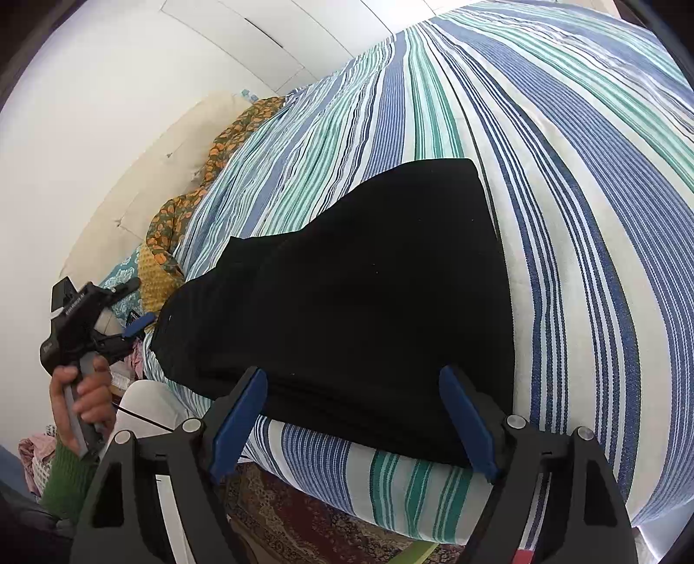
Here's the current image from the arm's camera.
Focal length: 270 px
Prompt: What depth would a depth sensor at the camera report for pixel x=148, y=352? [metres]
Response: 0.606

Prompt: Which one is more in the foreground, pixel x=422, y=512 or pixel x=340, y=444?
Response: pixel x=422, y=512

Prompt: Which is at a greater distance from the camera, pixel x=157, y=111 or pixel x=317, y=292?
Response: pixel x=157, y=111

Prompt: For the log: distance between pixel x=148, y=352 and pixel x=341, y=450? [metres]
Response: 0.753

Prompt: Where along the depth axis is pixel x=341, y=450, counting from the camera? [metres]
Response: 0.127

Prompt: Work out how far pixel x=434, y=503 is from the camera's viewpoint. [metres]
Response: 0.088

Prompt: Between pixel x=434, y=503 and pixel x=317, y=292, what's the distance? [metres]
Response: 0.143

